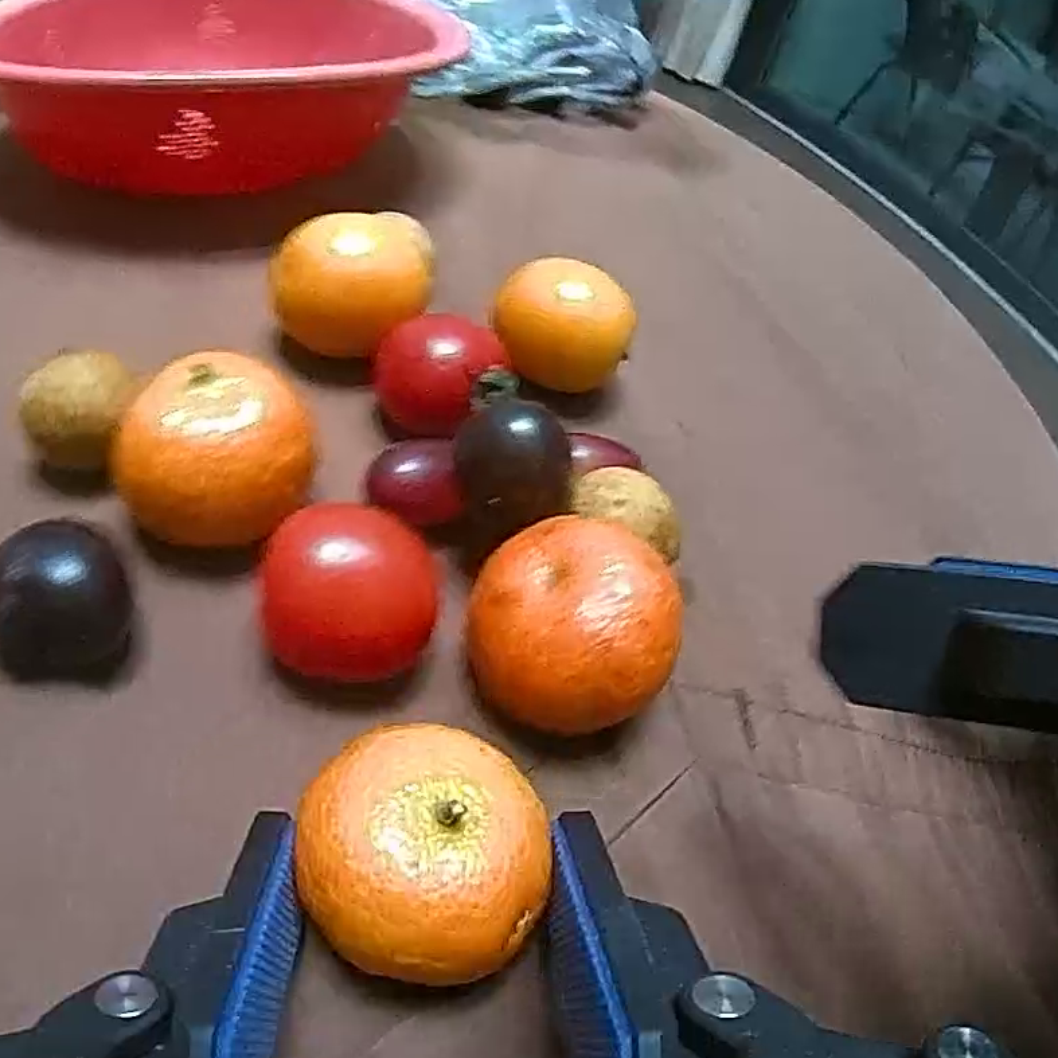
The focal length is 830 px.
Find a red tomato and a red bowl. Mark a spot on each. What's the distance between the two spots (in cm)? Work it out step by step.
Red tomato: at (347, 576), depth ≈ 13.4 cm
Red bowl: at (182, 78), depth ≈ 18.0 cm
Offset in the image plane ≈ 14.8 cm
Depth offset = 18.0 − 13.4 = 4.6 cm
Distance = √(offset in the image plane² + depth offset²) = √(14.8² + 4.6²) = 15.5 cm
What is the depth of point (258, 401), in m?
0.148
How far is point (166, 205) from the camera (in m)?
0.245
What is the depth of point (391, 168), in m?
0.286
